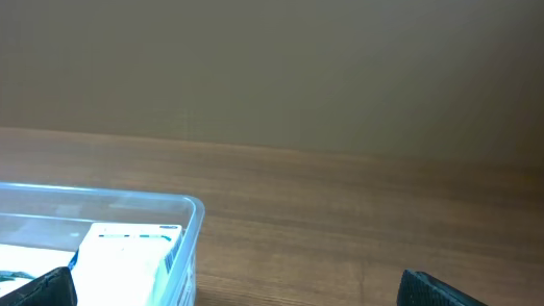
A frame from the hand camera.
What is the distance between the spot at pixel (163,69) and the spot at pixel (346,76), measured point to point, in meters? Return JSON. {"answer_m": 0.31}
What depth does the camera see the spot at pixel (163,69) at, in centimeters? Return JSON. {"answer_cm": 58}
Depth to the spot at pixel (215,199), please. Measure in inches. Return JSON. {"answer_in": 18}
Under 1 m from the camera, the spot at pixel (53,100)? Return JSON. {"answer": true}
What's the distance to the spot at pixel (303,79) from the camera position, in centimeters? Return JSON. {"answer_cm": 57}
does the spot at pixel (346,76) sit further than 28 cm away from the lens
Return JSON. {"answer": true}
